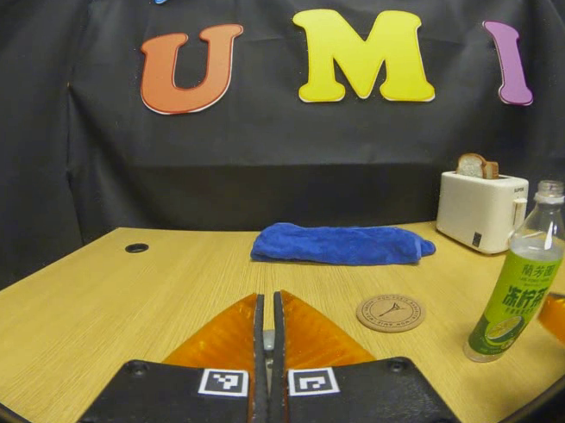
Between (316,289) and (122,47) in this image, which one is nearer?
(316,289)

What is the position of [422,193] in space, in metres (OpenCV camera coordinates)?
(0.344, -0.042, 0.616)

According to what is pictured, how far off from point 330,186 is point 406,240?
23.5 cm

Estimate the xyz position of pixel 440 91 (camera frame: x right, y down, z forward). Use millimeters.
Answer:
(398, -319, 539)

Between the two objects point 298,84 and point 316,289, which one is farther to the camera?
point 298,84

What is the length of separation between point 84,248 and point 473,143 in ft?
3.214

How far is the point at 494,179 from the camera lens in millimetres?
399

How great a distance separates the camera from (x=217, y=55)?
59.8 centimetres

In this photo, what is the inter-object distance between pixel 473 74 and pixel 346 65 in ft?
1.176

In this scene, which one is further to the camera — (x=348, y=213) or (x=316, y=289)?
(x=348, y=213)

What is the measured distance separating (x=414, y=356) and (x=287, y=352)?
0.222 meters

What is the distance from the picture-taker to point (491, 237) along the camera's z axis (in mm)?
394

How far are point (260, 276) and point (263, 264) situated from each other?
0.044 metres

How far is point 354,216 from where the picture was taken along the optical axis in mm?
648

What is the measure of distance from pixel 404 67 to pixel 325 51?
20.1cm

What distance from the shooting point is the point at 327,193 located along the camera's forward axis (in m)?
0.631

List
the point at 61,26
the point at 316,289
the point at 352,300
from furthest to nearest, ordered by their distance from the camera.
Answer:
the point at 61,26, the point at 316,289, the point at 352,300

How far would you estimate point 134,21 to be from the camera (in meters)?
0.576

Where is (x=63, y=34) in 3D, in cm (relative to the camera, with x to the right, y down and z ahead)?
(-70.3, -62.5, 48.4)

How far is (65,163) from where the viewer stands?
0.625 metres

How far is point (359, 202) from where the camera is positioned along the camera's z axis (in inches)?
24.98

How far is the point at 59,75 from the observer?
0.533m

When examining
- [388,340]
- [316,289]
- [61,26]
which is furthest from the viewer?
[61,26]
